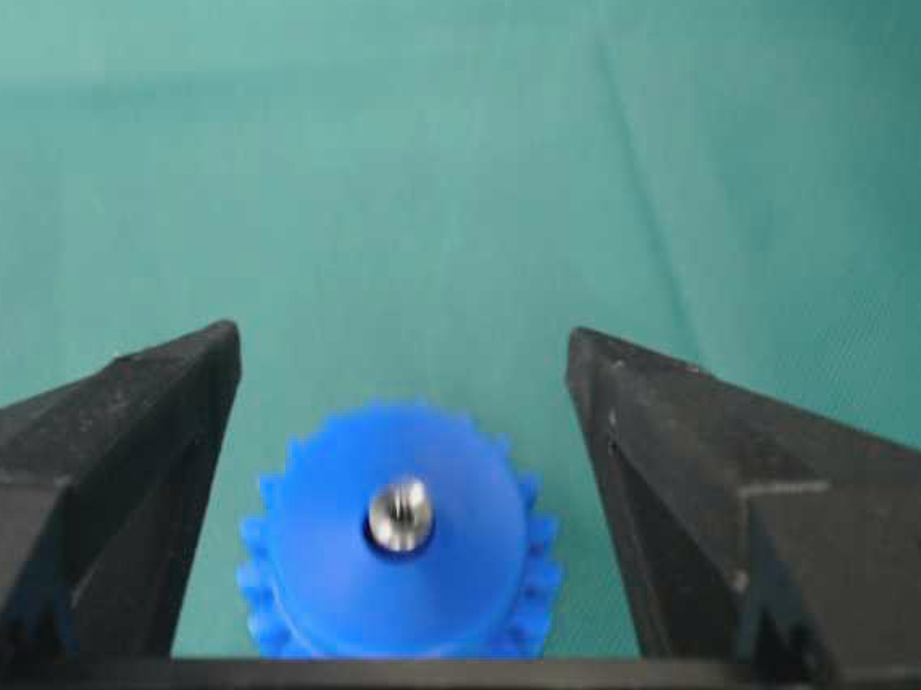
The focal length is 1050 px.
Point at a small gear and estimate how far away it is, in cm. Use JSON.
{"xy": [400, 560], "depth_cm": 19.3}
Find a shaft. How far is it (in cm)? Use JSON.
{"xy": [400, 515], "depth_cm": 19.4}
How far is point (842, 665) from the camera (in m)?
0.081
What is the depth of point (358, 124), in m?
0.297
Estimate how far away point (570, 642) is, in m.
0.229
